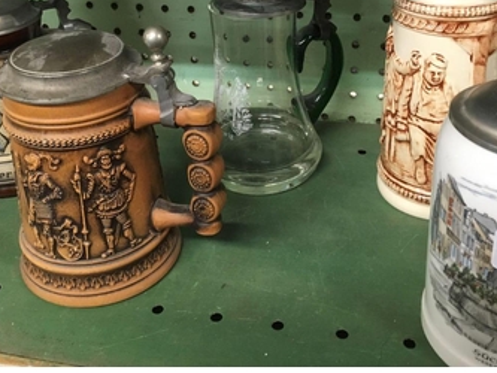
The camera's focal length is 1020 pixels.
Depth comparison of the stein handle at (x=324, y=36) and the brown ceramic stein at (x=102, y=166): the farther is the stein handle.
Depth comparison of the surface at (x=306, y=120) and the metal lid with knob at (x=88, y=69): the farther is the surface at (x=306, y=120).
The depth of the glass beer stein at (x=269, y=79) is 74.3 cm.
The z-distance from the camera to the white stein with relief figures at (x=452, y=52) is 61.9 cm.
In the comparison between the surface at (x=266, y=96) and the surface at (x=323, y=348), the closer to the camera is the surface at (x=323, y=348).
